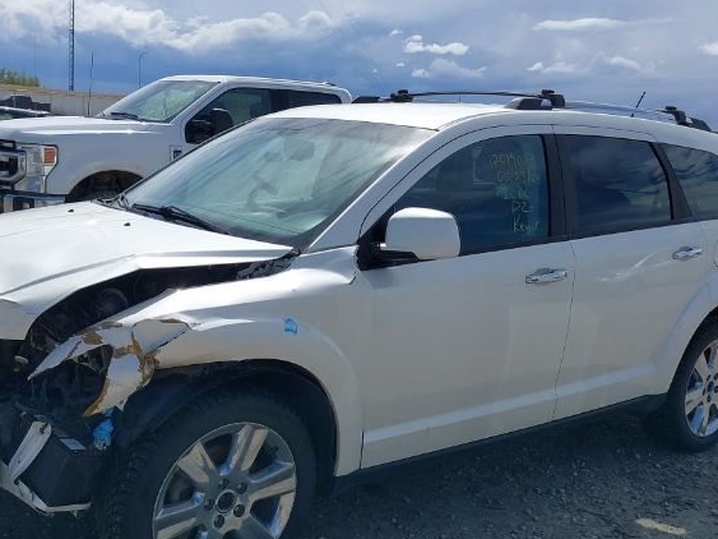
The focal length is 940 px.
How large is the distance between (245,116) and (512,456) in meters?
6.02

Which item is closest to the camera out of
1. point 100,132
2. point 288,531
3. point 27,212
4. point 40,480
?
point 40,480

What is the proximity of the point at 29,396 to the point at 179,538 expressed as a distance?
2.38ft

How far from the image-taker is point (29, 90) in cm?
6341

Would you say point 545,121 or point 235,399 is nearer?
point 235,399

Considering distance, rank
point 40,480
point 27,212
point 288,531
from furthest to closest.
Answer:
point 27,212 → point 288,531 → point 40,480

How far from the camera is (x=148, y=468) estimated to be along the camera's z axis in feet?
9.96

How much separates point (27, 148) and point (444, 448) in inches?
249

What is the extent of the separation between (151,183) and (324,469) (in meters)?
1.81

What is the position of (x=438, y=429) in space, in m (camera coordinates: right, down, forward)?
(0.33, 0.67, 3.92)

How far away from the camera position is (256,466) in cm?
341

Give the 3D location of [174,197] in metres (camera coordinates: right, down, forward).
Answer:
(-0.86, -0.33, 4.31)

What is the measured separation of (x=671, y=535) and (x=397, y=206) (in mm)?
2028

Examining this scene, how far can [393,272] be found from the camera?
3.67 metres

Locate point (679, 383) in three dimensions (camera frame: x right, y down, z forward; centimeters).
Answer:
(170, 61, 512)

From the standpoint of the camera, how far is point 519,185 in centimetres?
428

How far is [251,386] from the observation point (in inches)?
131

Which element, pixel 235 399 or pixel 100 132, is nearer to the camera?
pixel 235 399

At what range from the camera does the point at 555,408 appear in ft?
14.5

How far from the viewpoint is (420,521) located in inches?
167

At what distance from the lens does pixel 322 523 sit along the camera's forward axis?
414 centimetres

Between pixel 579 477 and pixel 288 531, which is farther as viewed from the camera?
pixel 579 477

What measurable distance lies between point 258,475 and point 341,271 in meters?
0.81
